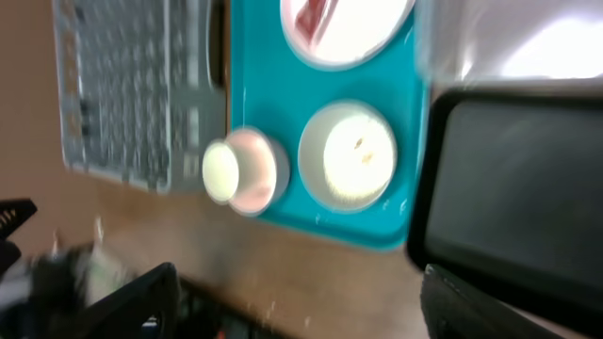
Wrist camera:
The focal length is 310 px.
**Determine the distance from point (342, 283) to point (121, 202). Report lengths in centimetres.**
Approximately 66.0 centimetres.

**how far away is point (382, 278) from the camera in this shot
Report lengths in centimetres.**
Approximately 38.1 centimetres.

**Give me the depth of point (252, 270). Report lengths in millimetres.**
Approximately 522 millimetres.

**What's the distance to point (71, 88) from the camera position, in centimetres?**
Approximately 76.6 centimetres.

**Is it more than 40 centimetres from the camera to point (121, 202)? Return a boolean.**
True

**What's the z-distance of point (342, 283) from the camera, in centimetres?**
Approximately 41.6 centimetres.

